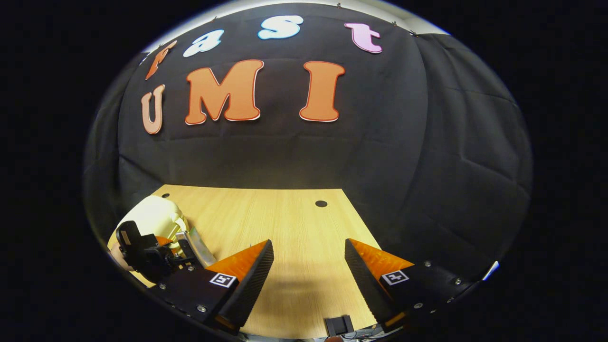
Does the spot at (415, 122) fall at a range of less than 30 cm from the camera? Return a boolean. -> false
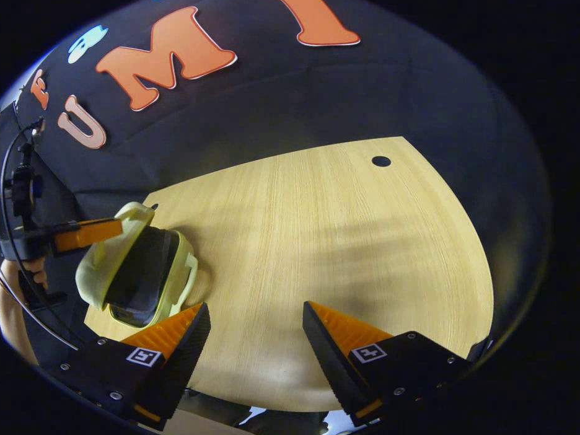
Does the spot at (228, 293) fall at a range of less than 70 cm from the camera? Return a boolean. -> true
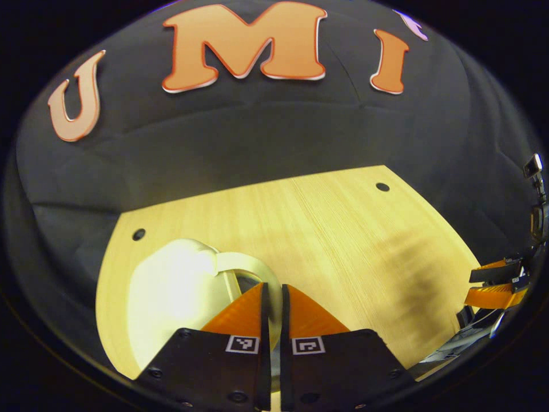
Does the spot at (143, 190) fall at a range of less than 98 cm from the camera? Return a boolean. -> true
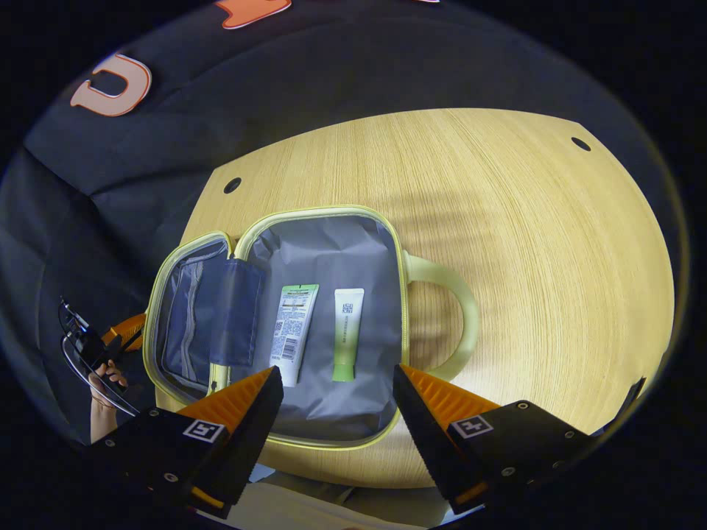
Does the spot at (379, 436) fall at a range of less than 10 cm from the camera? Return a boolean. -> false
